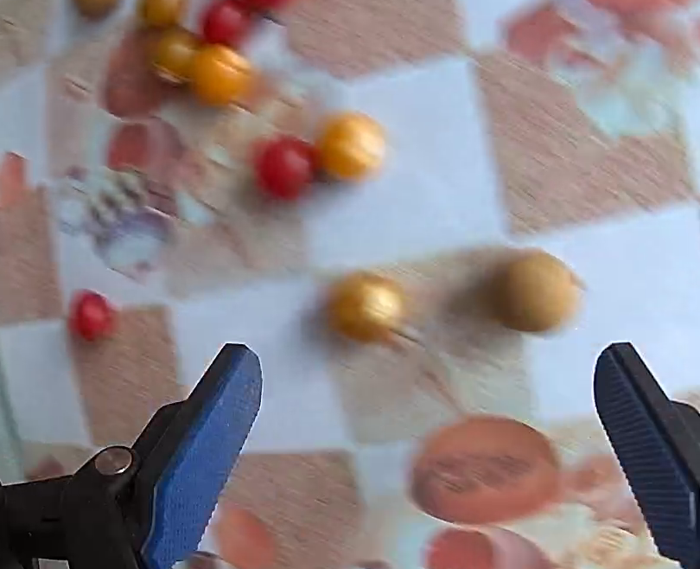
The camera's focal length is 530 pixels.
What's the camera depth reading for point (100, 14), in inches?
approx. 9.1 inches
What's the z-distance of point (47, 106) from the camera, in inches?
approx. 9.6 inches
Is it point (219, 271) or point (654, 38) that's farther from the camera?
point (219, 271)
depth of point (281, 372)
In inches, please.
approx. 8.4 inches
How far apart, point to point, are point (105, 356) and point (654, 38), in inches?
approx. 11.0 inches
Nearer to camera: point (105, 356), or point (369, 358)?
point (369, 358)
